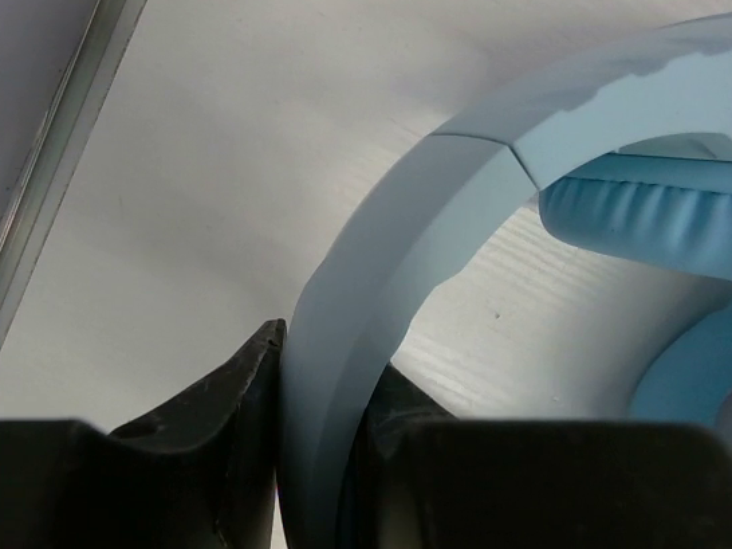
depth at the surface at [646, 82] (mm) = 84
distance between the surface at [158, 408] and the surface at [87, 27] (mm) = 144
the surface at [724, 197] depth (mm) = 108
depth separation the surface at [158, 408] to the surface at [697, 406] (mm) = 99
